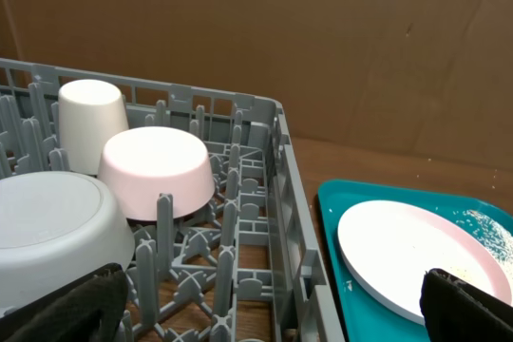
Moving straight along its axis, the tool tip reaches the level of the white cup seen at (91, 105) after 9 in.
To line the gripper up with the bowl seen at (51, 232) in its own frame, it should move 6 in to the left and 2 in down.
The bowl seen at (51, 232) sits 7 in from the gripper's fingertips.
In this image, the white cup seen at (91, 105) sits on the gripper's left.
